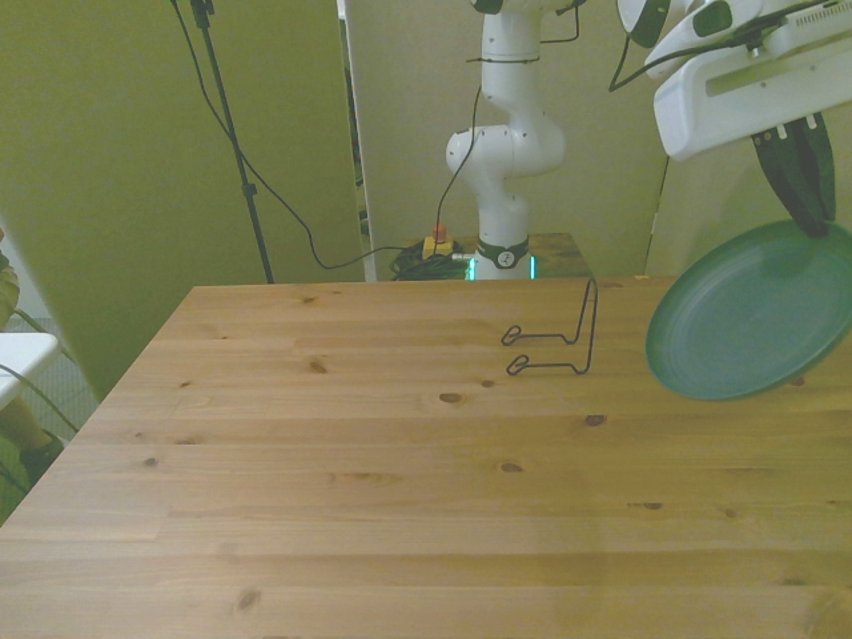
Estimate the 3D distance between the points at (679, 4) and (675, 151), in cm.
15.4
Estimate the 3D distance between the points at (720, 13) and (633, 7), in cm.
13.4
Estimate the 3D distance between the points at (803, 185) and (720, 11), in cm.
15.7
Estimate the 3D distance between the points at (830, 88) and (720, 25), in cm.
11.0
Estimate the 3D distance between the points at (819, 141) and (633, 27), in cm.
21.3
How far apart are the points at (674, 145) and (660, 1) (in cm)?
15.5
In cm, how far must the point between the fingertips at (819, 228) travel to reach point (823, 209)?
1.7
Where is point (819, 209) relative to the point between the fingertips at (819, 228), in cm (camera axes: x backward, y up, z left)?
1.1, 1.4, 0.9
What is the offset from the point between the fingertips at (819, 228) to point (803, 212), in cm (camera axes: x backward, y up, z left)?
0.4, 1.3, 1.7
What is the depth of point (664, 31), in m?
0.516
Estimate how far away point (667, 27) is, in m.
0.510
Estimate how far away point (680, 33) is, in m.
0.409
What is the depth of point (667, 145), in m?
0.447
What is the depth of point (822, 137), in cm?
43.4
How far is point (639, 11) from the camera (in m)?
0.505
